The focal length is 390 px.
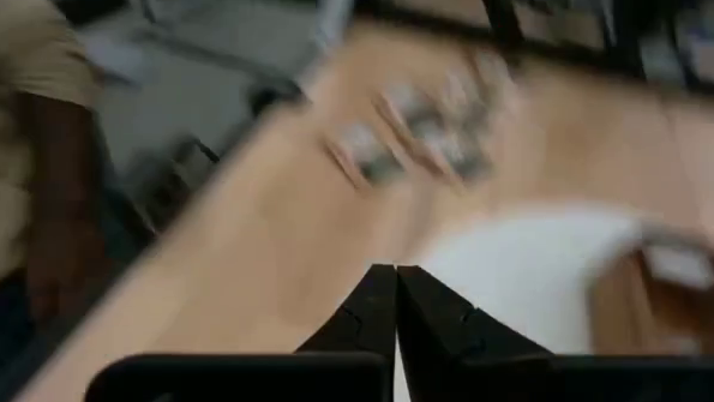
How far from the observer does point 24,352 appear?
0.228 metres

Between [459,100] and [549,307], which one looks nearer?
[549,307]

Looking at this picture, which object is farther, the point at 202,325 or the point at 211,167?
the point at 211,167

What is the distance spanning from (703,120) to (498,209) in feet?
1.137

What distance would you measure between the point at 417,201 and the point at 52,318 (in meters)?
0.274

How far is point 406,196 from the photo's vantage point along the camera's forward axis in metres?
0.339

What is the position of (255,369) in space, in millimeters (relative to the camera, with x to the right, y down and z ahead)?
(-9, 15, 34)

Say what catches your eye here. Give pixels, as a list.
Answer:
- person (24, 169)

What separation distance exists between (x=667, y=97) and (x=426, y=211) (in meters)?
0.413

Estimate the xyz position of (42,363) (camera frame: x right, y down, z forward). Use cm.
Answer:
(-18.3, 9.4, 22.0)

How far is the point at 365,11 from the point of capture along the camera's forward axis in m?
0.553

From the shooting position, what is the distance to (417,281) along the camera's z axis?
89 millimetres

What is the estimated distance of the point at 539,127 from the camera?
431 mm

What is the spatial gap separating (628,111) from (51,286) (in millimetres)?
605

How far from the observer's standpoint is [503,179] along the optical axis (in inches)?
14.38

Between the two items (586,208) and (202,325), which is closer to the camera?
(202,325)

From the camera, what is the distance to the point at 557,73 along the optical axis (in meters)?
0.525

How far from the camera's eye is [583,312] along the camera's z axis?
27.2cm
